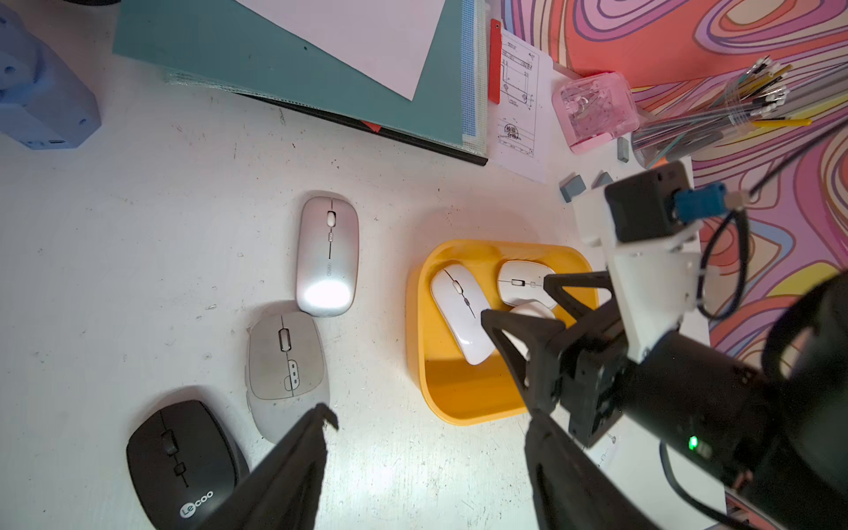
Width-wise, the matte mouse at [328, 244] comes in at 6 cm.
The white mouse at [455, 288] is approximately 5 cm in width.
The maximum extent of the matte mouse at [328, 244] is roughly 11 cm.
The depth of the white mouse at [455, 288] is 33 cm.
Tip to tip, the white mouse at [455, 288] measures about 10 cm.
